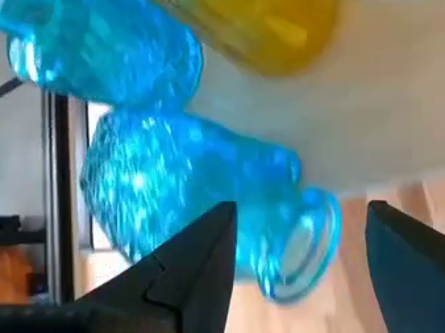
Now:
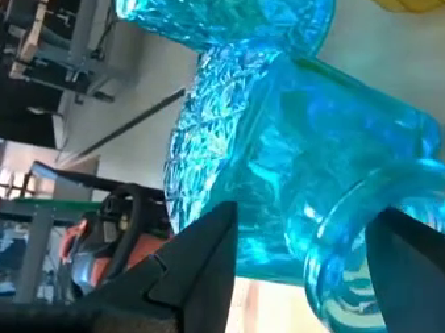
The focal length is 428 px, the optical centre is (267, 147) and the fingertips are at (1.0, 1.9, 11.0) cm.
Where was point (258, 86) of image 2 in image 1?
[187, 150]
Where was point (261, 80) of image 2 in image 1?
[187, 146]
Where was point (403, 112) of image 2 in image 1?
[276, 153]
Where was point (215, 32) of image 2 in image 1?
[115, 94]
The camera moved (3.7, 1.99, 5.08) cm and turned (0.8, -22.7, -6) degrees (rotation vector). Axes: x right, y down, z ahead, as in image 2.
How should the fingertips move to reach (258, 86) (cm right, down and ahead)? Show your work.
In image 1: (187, 150)
Lens distortion: small
With the camera's turn undone = (187, 150) rotated by (-0.8, 22.7, 6) degrees = (358, 157)
Shift in x = 358 − 258 = 100 px
Pixels from centre = 358 − 267 = 91 px
Depth = (focal length × move right − pixels from centre × move ahead) / shift = (428 × 3.7 − 91 × 5.08) / 100 = (1583.6 − 462.28) / 100 = 1121.32 / 100 = 11.2 cm
Right of the camera = (x − centre x) × depth / focal length = (258 − 267) × 11.2 / 428 = -0.2 cm
Down from the camera = (y − centre y) × depth / focal length = (86 − 147) × 11.2 / 428 = -1.6 cm
Offset = (right, down, depth) − fingertips = (-0.2, -1.6, 11.2) − (1.0, 1.9, 11.0) = (-1.2, -3.5, 0.2) cm
Is that point where the fingertips would close? no
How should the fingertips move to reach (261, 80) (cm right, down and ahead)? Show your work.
In image 1: (187, 146)
Lens distortion: small
With the camera's turn undone = (187, 146) rotated by (-0.8, 22.7, 6) degrees = (359, 153)
Shift in x = 359 − 261 = 98 px
Pixels from centre = 359 − 267 = 92 px
Depth = (focal length × move right − pixels from centre × move ahead) / shift = (428 × 3.7 − 92 × 5.08) / 98 = (1583.6 − 467.36) / 98 = 1116.24 / 98 = 11.4 cm
Right of the camera = (x − centre x) × depth / focal length = (261 − 267) × 11.4 / 428 = -0.2 cm
Down from the camera = (y − centre y) × depth / focal length = (80 − 147) × 11.4 / 428 = -1.8 cm
Offset = (right, down, depth) − fingertips = (-0.2, -1.8, 11.4) − (1.0, 1.9, 11.0) = (-1.2, -3.7, 0.4) cm
Is that point where the fingertips would close? no
